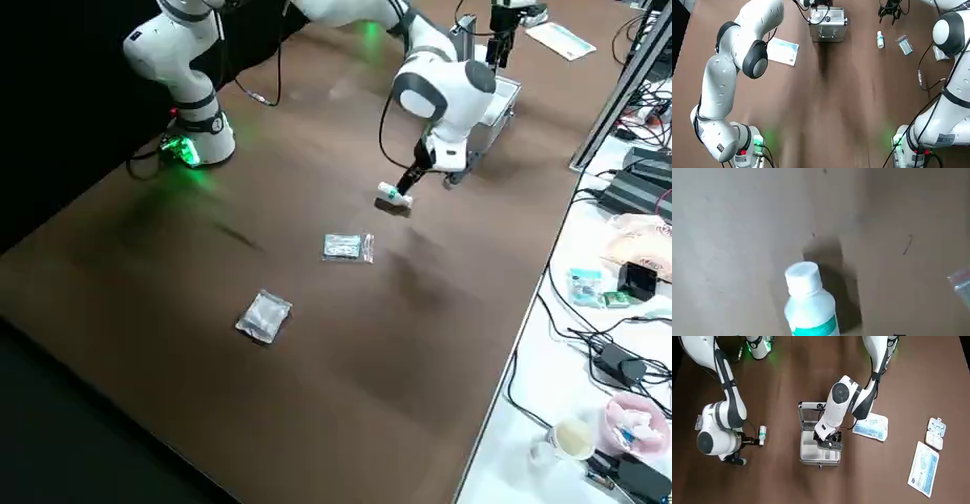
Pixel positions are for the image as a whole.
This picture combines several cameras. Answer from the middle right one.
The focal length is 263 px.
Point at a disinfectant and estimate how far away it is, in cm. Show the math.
Pixel: (811, 318)
Opposite edges: (788, 323), (835, 311)
Size in the image = √((835 − 788)² + (323 − 311)²) = 49 px
Actual size ≈ 4.3 cm
Depth = focal length × actual size ÷ size in the image = 263 × 4.3 ÷ 49 = 23.1 cm
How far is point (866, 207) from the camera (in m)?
0.22
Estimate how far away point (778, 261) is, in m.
0.25
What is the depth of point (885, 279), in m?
0.25
